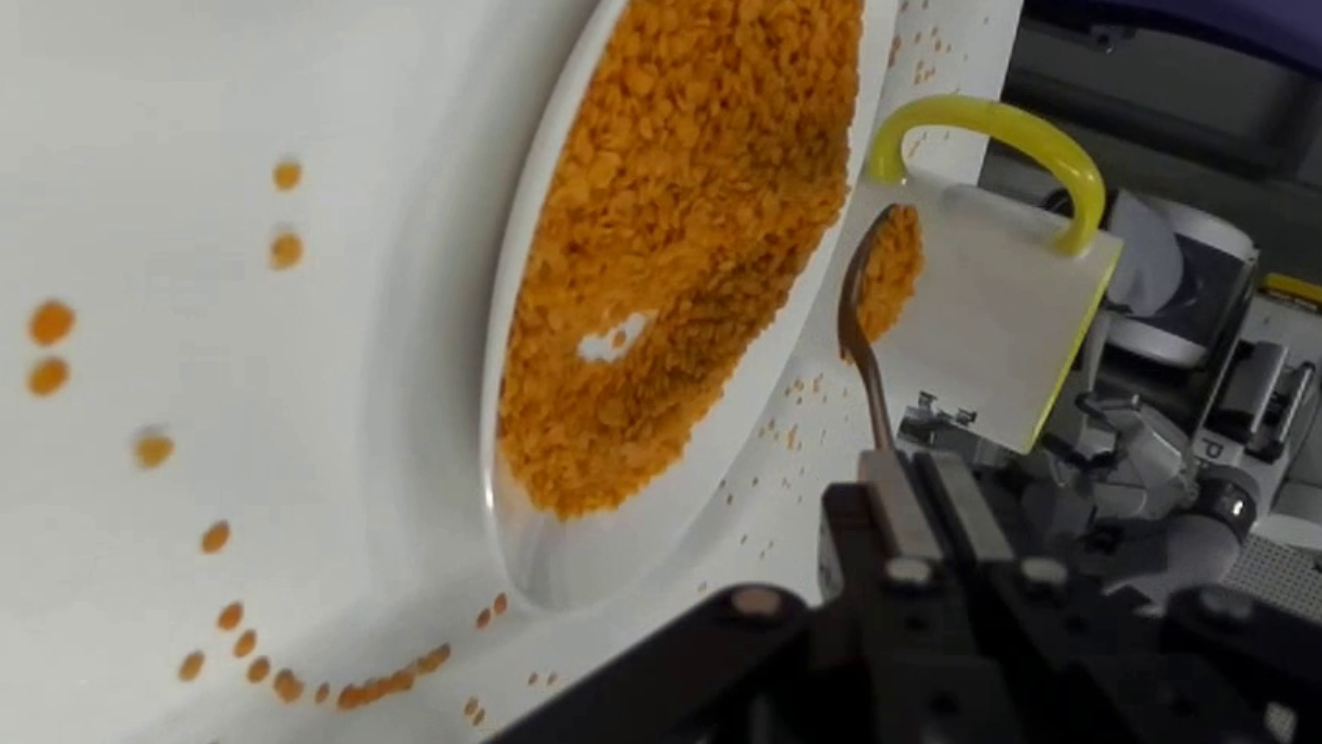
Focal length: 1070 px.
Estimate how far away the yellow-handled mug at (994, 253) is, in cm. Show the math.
True size ≈ 11.3 cm
Endpoints: (987, 101), (1005, 447)
Apparent size = sqrt((1005 - 987)^2 + (447 - 101)^2) = 346 px
Depth = focal length * true size / apparent size = 1070 * 11.3 / 346 = 34.9 cm
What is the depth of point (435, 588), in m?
0.216
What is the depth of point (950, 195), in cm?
35.8
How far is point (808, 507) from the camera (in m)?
0.589
